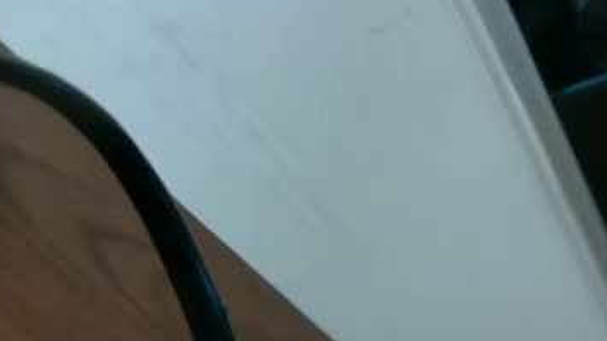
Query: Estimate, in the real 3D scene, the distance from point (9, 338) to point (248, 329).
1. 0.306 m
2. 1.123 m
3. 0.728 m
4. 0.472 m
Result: 1
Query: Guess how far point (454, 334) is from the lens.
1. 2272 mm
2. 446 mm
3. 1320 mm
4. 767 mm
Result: 4
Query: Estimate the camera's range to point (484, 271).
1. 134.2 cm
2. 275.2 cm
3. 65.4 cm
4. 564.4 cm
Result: 3
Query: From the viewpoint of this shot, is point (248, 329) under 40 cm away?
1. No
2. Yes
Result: 1
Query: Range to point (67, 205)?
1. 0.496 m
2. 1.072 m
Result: 1
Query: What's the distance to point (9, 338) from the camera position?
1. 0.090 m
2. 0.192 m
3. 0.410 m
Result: 3
